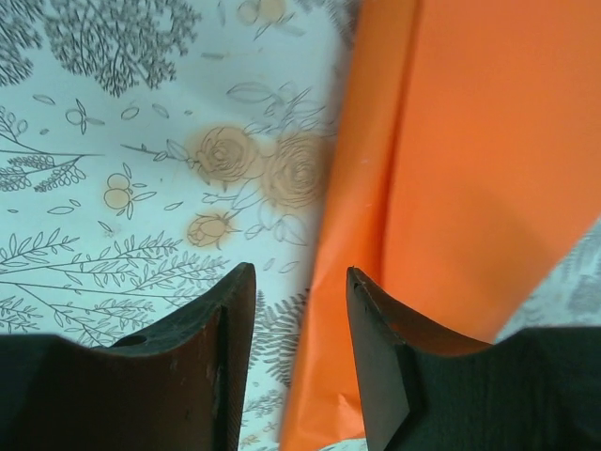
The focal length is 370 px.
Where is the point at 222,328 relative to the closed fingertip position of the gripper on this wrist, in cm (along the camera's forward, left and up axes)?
(-5.5, 2.0, -0.7)

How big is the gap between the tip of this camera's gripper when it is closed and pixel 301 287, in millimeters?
82

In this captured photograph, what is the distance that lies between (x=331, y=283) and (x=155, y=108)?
0.131 m

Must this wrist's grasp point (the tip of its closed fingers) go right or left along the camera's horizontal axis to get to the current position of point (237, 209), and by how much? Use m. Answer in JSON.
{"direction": "left", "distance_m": 0.032}

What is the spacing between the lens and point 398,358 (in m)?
0.071

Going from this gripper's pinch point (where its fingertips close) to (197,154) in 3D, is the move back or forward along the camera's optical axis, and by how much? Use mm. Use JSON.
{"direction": "forward", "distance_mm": 20}

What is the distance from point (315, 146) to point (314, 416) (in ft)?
0.620

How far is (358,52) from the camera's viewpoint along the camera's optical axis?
179 mm

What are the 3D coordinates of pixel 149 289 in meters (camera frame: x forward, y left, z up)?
(0.186, 0.075, -0.032)

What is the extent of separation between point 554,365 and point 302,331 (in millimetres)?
203

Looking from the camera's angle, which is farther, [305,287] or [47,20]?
[305,287]

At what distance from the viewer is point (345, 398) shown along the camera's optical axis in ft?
0.864

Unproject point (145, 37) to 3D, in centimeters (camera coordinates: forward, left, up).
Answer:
(14.3, 6.0, 7.4)

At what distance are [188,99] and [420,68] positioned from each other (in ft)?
0.382

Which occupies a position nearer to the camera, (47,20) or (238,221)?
(47,20)

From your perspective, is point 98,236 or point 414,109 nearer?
point 98,236

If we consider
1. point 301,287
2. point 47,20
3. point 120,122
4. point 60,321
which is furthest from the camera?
point 301,287

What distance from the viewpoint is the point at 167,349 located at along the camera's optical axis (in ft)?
0.208

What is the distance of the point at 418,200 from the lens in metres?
0.221

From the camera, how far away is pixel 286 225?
0.677ft

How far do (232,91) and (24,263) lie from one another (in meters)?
0.117

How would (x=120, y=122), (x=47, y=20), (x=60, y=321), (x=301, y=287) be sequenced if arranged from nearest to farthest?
1. (x=47, y=20)
2. (x=120, y=122)
3. (x=60, y=321)
4. (x=301, y=287)

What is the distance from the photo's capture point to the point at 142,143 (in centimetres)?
15.8

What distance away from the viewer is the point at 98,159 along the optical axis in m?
0.153

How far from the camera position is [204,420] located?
7.8cm

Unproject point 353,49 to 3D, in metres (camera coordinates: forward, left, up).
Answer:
(0.181, -0.028, 0.087)

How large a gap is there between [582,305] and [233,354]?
0.491m
